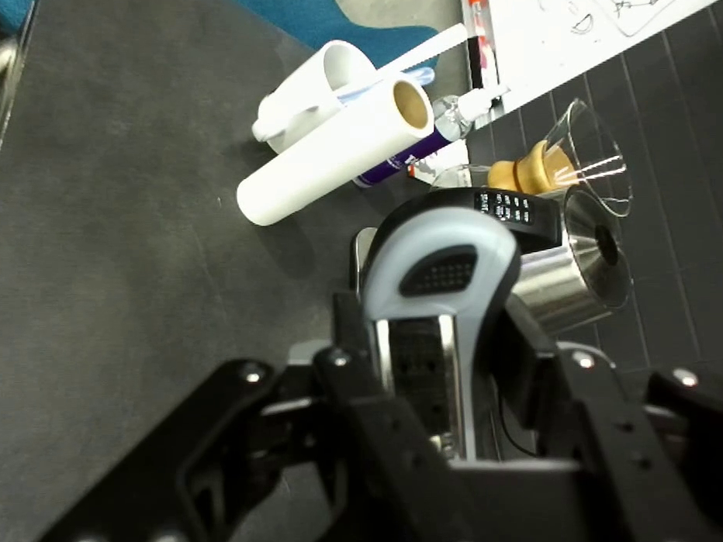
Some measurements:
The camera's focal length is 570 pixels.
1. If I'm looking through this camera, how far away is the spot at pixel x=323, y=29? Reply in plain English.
The spot at pixel x=323, y=29 sits about 105.8 cm away.
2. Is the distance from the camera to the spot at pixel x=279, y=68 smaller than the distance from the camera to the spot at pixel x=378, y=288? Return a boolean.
false
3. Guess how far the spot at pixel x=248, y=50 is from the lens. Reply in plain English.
I'd say 62.9 cm.
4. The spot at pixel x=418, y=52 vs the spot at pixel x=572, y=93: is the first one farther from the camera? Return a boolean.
false
